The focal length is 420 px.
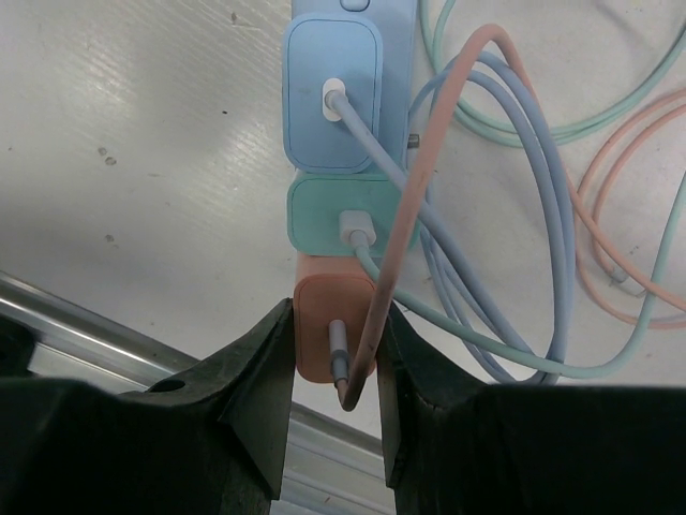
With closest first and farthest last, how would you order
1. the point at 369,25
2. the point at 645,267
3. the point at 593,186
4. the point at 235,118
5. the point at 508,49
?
the point at 369,25
the point at 508,49
the point at 235,118
the point at 593,186
the point at 645,267

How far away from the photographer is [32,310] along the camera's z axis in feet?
0.706

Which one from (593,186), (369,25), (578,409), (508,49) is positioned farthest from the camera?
(593,186)

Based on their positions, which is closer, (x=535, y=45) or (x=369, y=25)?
(x=369, y=25)

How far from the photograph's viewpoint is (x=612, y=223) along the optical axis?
210 millimetres

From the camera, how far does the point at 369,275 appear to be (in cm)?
11.7

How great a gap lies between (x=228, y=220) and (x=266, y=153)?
1.46 inches

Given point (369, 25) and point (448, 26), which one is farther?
point (448, 26)

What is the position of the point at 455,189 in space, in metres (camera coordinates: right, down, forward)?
(0.049, -0.031, 0.199)

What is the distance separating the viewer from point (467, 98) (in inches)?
7.14

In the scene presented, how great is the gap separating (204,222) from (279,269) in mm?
42

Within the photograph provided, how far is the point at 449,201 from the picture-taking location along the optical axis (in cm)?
20.1

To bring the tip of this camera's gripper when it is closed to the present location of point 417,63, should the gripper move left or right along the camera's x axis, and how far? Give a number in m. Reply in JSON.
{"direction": "right", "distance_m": 0.033}

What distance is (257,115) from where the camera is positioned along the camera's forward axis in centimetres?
18.0

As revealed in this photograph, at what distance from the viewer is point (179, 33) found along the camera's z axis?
0.166 meters

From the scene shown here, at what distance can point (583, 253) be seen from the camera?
21.7 centimetres

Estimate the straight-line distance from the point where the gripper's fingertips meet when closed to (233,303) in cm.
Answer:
9.0

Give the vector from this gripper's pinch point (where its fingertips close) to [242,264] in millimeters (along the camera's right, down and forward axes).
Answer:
(-49, -14, 61)

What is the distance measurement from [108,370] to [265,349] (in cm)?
18.2

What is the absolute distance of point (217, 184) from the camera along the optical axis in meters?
0.192

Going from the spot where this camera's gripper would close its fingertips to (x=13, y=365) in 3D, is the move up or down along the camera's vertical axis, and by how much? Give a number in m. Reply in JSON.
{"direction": "down", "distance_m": 0.039}

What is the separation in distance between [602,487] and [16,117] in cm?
22.9

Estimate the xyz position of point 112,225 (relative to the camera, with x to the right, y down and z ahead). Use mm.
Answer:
(-113, -14, 198)

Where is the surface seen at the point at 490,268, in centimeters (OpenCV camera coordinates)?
(7.2, 0.7, 21.8)

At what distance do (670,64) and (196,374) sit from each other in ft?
0.721

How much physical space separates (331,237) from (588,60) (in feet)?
0.459

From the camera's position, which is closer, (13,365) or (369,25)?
(369,25)
